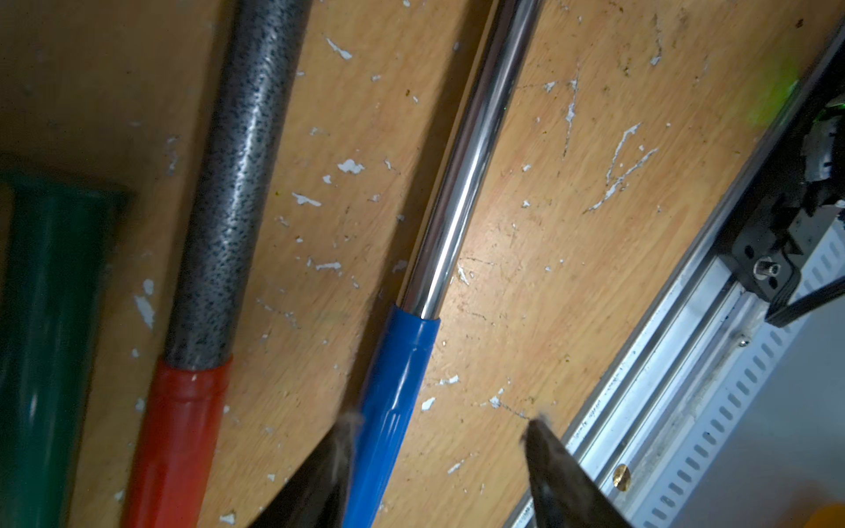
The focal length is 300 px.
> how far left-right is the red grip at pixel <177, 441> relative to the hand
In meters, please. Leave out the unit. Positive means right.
-0.097
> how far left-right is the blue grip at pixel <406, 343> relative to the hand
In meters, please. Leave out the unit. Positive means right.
-0.011
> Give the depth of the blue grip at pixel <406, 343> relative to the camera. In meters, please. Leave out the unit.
0.138
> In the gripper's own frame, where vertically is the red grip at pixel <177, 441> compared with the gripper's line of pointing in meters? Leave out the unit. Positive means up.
-0.019
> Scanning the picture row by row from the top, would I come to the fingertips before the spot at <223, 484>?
yes
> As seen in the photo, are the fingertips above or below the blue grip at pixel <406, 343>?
below
